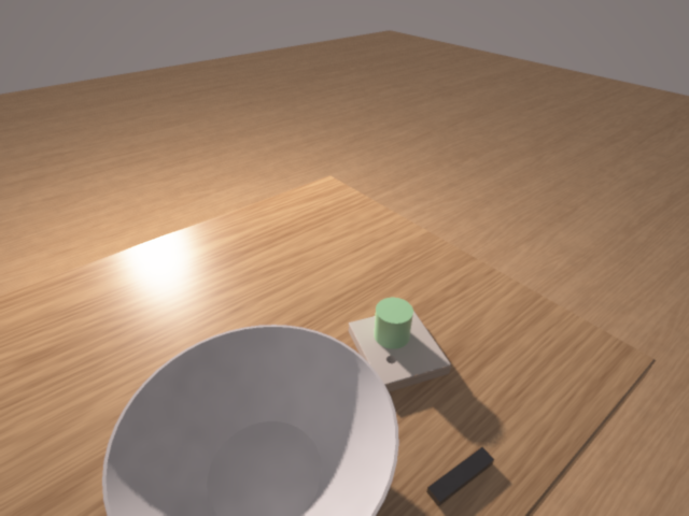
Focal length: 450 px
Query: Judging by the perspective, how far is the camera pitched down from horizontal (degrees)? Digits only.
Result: 37
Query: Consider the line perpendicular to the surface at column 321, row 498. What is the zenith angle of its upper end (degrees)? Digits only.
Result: 42
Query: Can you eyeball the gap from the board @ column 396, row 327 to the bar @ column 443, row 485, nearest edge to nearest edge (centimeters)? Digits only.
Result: 8.0
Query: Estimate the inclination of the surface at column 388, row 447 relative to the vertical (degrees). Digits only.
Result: 29
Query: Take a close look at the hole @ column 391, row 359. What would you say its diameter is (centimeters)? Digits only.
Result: 1.0
